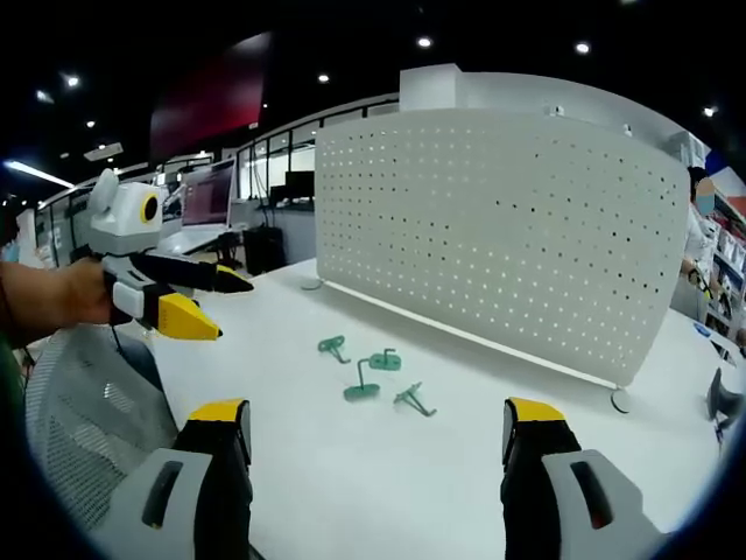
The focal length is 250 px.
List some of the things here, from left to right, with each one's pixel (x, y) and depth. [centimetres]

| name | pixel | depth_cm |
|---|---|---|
| computer monitor | [206, 193] | 67.8 |
| computer monitor | [298, 184] | 263.0 |
| green hook | [331, 345] | 36.2 |
| green hook | [361, 391] | 28.6 |
| green hook | [387, 361] | 33.5 |
| green hook | [408, 397] | 28.1 |
| white pegboard | [558, 240] | 26.2 |

